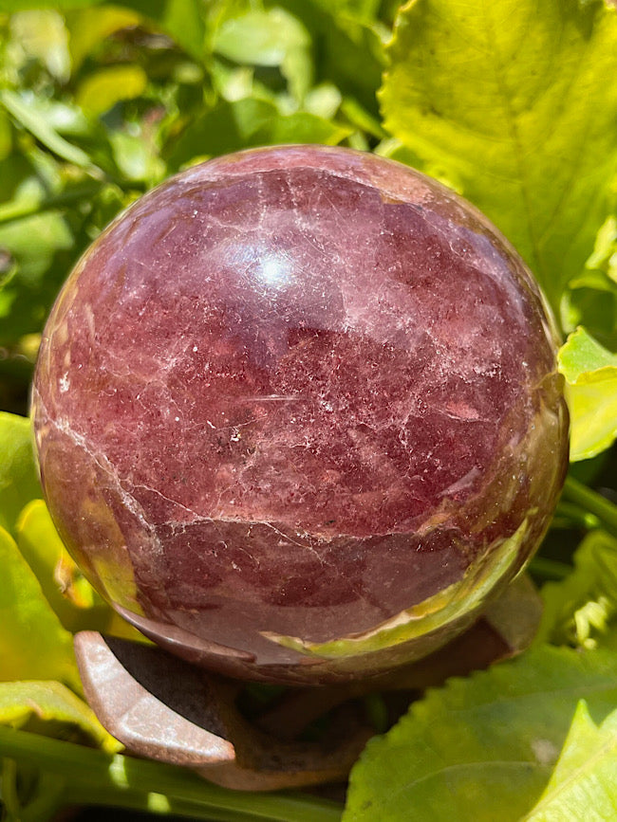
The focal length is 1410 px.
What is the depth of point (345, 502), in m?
0.163
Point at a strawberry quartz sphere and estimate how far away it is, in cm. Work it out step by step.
Position in the image: (302, 415)
Edge pixels: (256, 150), (344, 677)
Span in the image = sqrt((344 - 256)^2 + (677 - 150)^2) = 534 px
Physical span ≈ 6.4 cm
Depth = focal length * physical span / span in the image = 1410 * 6.4 / 534 = 16.9 cm
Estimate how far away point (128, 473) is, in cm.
16.7
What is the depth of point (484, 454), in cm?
16.8
